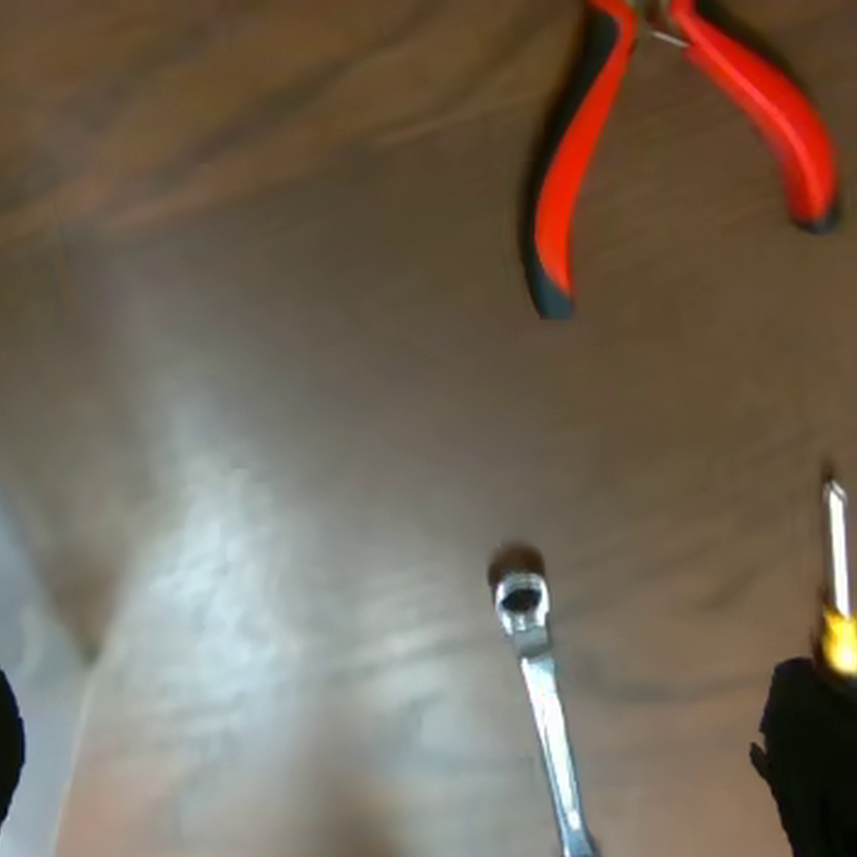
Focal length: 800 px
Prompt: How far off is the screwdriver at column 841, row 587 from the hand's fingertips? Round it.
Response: Looks like 24cm.

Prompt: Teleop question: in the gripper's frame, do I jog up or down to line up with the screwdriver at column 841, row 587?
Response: Move the gripper down.

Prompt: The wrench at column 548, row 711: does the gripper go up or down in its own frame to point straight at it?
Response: The gripper should go down.

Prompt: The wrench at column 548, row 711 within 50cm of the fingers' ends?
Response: yes

